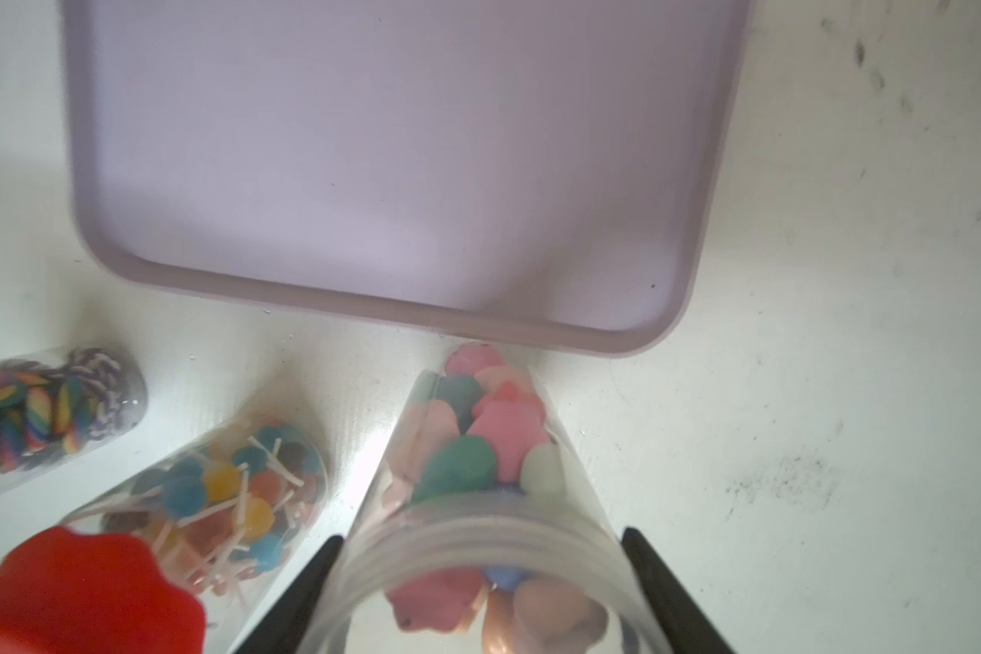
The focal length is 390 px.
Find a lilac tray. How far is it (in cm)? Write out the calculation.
Position in the image: (327, 296)
Edge pixels: (70, 176), (717, 176)
Span in pixels = 717 - 70 = 647 px
True span ≈ 32.2 cm
Distance = focal length · true span / span in pixels = 390 · 32.2 / 647 = 19.4 cm
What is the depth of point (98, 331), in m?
0.216
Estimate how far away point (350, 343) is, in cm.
20.8
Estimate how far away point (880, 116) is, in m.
0.177
